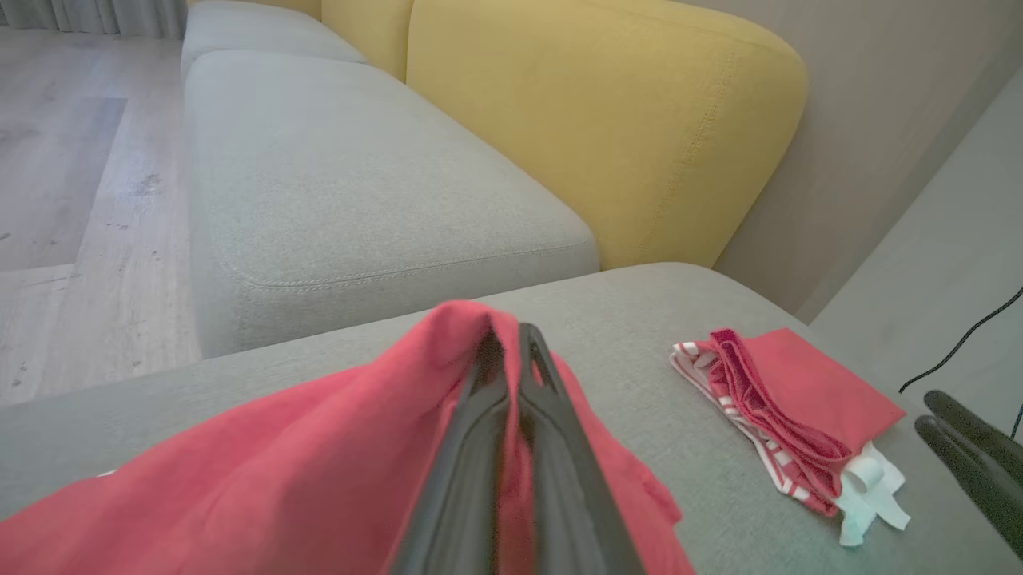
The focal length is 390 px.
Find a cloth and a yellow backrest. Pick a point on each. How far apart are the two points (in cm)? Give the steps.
Cloth: pixel (811, 414), depth ≈ 30.0 cm
Yellow backrest: pixel (634, 97), depth ≈ 62.2 cm
Difference across the image ≈ 42.4 cm
Depth difference = 62.2 - 30.0 = 32.2 cm
Total distance = √(difference across the image² + depth difference²) = √(42.4² + 32.2²) = 53.2 cm
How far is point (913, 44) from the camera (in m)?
0.558
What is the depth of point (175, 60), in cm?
198.0
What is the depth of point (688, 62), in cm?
55.6
